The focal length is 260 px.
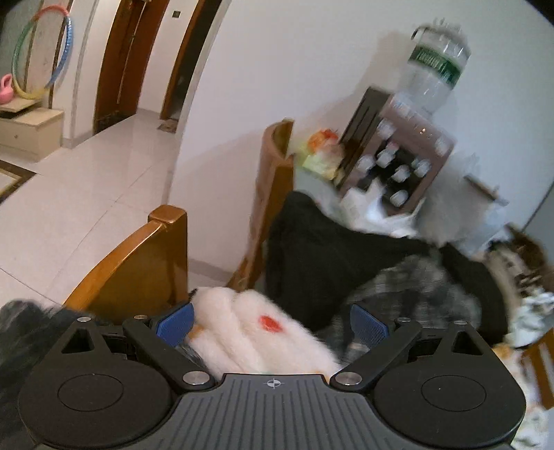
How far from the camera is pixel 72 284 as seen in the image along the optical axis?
0.898 metres

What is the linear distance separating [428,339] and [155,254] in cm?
21.2

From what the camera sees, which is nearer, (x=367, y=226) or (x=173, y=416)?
(x=173, y=416)

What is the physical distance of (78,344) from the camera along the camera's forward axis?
0.069 meters

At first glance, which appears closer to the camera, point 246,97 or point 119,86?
point 246,97

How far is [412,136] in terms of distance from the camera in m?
0.615

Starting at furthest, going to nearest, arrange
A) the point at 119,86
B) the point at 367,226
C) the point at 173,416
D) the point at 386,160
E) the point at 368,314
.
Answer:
the point at 119,86 → the point at 386,160 → the point at 367,226 → the point at 368,314 → the point at 173,416

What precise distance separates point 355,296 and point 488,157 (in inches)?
42.86

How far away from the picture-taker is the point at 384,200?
2.453 ft

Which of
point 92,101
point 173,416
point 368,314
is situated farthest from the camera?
point 92,101

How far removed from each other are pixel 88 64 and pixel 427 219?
8.075ft

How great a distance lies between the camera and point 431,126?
0.594 metres

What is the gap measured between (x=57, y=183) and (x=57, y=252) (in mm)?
668

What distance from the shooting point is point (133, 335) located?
0.076m

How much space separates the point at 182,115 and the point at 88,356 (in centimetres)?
94.2

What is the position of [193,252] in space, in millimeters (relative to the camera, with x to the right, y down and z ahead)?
(-385, 62, 1203)

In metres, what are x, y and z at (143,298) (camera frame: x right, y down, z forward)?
(-0.116, 0.053, 0.208)

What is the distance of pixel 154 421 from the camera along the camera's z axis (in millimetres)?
41

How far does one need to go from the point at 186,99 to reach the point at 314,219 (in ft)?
2.465

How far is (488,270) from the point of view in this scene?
463 mm

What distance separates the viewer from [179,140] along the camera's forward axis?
87.7 centimetres

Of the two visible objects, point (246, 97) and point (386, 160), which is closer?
point (386, 160)

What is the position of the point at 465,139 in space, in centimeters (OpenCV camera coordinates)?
(76.6, -39.9, 76.8)
